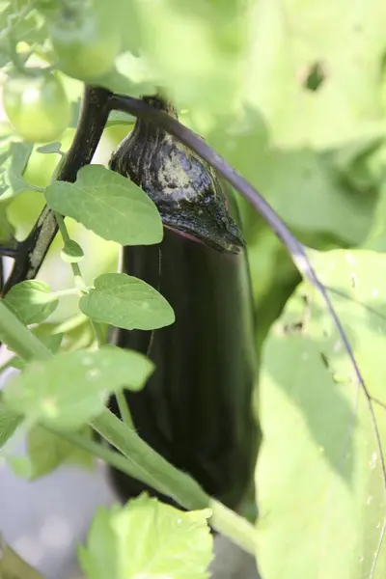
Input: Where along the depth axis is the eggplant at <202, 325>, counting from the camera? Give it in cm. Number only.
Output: 44.5
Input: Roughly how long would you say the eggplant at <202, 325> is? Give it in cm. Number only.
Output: 21.8
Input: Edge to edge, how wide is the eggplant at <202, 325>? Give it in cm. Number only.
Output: 7.8
